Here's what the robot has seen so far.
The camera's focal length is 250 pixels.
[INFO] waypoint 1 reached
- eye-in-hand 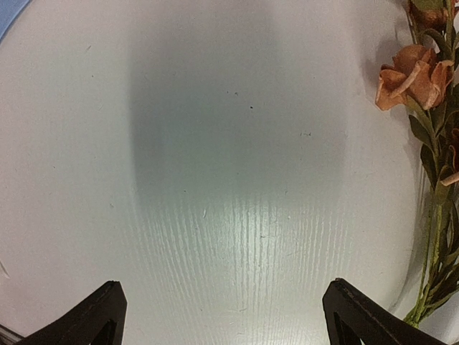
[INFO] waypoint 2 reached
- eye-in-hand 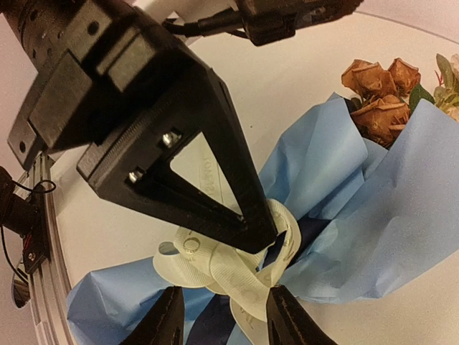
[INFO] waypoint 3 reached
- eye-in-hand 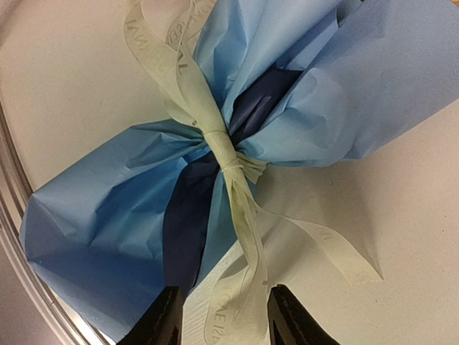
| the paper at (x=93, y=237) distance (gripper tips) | 4.3 inches |
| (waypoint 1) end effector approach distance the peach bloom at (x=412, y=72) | 2.0 inches |
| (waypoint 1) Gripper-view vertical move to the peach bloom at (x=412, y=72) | up |
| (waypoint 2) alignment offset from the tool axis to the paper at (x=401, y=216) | 3.7 inches right, 0.7 inches up |
